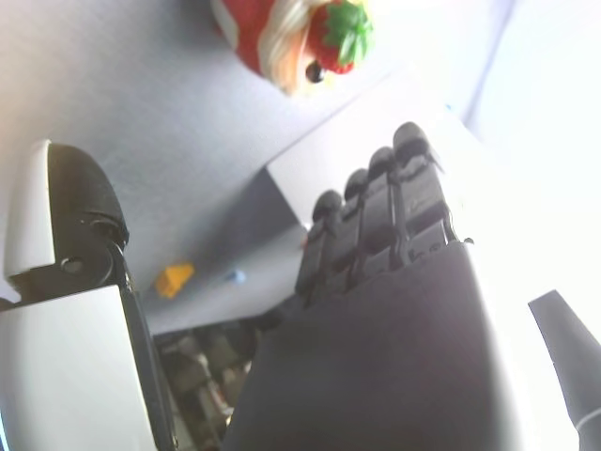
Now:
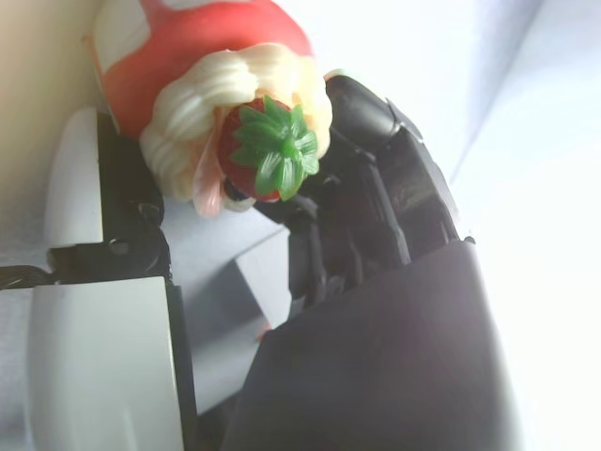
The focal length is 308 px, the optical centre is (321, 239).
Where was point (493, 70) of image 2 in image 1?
out of view
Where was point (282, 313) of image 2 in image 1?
[305, 212]
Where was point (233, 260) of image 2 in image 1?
[264, 168]
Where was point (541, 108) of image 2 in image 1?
out of view
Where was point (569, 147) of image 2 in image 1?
out of view
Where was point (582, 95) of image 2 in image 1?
out of view
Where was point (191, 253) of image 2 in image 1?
[223, 162]
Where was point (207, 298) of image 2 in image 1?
[245, 206]
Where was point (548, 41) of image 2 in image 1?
out of view
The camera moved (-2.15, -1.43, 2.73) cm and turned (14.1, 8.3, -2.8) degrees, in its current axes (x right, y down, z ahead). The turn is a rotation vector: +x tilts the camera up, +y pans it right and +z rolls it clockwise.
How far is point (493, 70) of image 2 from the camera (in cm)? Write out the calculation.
Match in image 1: out of view, so can't triangulate
Depth ~ 23.0 cm
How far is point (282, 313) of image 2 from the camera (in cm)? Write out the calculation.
Match in image 1: (305, 212)
Lens distortion: small
With the camera's turn undone = (305, 212) rotated by (-14.1, -8.3, 2.8) degrees = (259, 287)
Parallax in y = 287 - 313 = -26 px
Pixels from centre = 287 - 239 = 48 px
Depth = (focal length * move down - pixels from centre * move ahead) / parallax = (308 * (-1.43) - 48 * 2.73) / (-26) = (-440.44 - 131.04) / (-26) = -571.48 / (-26) = 22.0 cm
